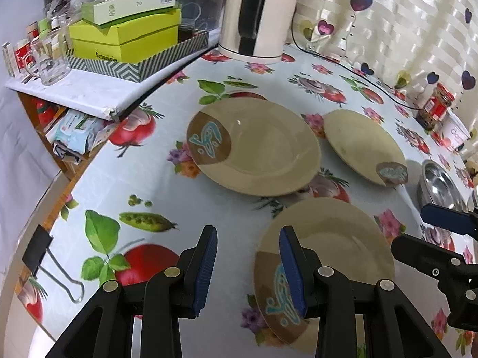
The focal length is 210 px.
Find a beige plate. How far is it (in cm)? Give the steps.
Position in the image: (250, 146)
Edges: (189, 124), (318, 169)
Span in the image = sqrt((318 - 189)^2 + (169 - 124)^2) = 137 px
Actual span ≈ 14.7 cm
Distance = focal length * actual span / span in the image = 210 * 14.7 / 137 = 22.5 cm
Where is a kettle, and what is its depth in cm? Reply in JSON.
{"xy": [271, 5], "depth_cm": 28.2}
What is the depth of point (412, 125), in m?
0.393
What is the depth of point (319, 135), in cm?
27.6
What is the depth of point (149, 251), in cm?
15.7
